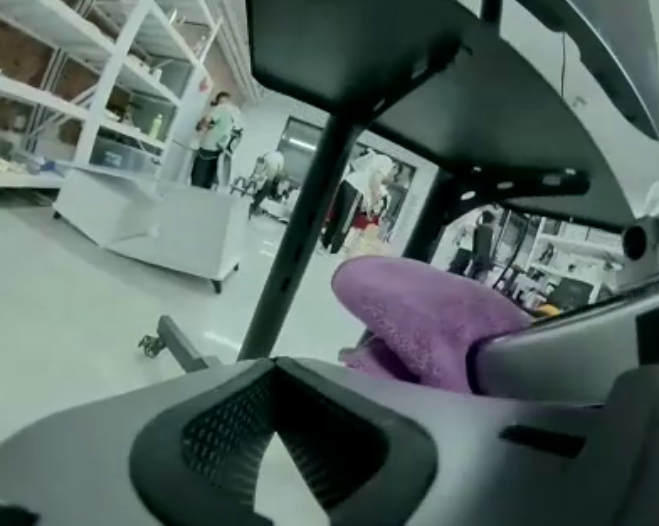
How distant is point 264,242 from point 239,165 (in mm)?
3263

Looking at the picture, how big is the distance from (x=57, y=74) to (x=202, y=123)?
183.4cm

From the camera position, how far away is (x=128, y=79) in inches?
50.50

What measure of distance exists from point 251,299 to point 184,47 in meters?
2.088

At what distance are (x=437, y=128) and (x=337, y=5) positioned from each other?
18.2 cm

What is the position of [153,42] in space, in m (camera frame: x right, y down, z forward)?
(-1.414, -1.918, 1.364)

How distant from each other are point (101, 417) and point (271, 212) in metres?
5.679

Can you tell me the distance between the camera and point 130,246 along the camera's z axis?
2.931 ft

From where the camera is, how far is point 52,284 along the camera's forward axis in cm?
49.6

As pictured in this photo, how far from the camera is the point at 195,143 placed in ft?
8.561

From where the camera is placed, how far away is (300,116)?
5030 millimetres

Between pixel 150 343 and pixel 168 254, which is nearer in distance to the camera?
pixel 150 343

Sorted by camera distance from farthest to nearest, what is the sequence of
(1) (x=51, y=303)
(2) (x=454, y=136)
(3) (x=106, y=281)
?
(3) (x=106, y=281)
(1) (x=51, y=303)
(2) (x=454, y=136)

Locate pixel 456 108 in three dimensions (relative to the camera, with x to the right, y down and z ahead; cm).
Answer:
(12.1, -13.4, 20.4)

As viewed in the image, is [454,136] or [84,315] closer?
[454,136]

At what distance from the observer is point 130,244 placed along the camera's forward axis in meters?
0.894

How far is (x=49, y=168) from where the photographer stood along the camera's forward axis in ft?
2.819

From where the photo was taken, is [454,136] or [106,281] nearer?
[454,136]

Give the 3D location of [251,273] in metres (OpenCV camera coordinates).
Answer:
(-0.473, 0.067, 1.507)

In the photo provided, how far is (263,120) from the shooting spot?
15.998 feet

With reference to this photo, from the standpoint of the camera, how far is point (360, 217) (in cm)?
357.7

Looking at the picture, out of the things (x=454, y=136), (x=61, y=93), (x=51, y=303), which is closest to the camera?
(x=454, y=136)

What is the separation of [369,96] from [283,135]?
18.247ft
